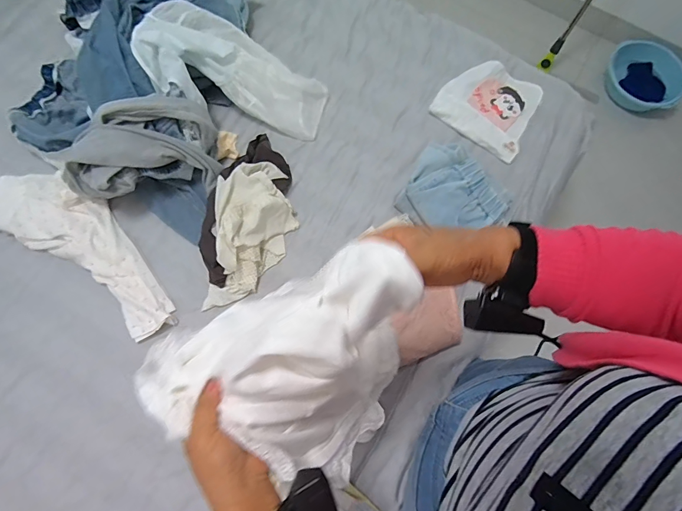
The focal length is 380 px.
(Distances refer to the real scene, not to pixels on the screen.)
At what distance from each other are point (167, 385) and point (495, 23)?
1889mm

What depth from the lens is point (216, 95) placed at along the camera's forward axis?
895mm

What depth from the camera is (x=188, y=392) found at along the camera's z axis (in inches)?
15.13

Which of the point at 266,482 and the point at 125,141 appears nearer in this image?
the point at 266,482

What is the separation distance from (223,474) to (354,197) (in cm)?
61.2

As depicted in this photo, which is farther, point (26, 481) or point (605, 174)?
point (605, 174)

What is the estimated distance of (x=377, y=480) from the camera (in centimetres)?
70.8

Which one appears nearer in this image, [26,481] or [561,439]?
[561,439]

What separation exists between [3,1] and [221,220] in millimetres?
869

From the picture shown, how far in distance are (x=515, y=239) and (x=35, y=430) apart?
34.99 inches

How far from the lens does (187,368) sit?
0.40 m

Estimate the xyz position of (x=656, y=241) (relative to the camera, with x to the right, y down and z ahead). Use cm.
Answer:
(27.3, -1.2, 31.7)

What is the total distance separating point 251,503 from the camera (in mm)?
338

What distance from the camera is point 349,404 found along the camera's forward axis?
49.1cm

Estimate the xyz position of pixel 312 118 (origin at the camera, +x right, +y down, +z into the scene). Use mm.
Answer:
(-64, -319, 894)

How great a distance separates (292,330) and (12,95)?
102.8 cm

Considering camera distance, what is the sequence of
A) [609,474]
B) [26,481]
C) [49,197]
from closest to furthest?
[609,474] < [26,481] < [49,197]

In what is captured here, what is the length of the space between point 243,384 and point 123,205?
26.10 inches

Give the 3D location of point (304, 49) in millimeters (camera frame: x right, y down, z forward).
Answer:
(-87, -508, 951)

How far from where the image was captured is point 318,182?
2.835ft

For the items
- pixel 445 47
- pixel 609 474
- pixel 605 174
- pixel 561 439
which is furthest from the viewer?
pixel 605 174

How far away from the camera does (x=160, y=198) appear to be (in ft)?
2.80

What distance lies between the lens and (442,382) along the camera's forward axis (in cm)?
75.1
